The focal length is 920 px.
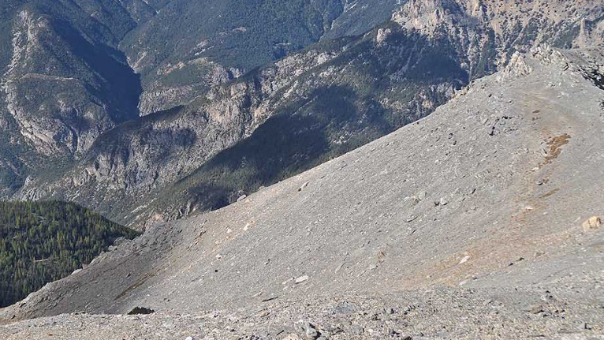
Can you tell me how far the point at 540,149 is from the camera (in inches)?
2788

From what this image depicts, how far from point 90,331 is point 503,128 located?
4283 cm

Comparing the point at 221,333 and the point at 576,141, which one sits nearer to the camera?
the point at 221,333

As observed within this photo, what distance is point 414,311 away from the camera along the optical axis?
128 ft

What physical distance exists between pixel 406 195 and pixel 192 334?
125ft

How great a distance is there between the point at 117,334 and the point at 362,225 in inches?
1292

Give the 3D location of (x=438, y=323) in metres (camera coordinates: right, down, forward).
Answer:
(5.37, 6.04, 37.18)

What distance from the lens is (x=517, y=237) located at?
183 feet

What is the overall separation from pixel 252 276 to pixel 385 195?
44.8ft

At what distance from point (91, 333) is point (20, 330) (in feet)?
20.7

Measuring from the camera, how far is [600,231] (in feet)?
167

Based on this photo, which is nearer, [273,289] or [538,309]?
[538,309]

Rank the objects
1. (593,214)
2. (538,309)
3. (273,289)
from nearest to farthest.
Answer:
(538,309)
(593,214)
(273,289)

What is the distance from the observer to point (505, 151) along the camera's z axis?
73.1m

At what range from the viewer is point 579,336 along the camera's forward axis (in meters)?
32.4

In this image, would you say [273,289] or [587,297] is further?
[273,289]

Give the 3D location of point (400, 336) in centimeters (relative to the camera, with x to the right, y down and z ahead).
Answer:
(379, 643, 3637)

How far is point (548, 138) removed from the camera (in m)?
71.8

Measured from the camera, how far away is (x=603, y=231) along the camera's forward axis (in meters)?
50.8

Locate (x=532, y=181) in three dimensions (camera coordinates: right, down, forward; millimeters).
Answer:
(16297, 787, 65886)

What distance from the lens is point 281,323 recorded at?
39991 mm

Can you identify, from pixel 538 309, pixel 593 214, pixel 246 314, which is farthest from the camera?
pixel 593 214

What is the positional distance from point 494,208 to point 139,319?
89.7 feet
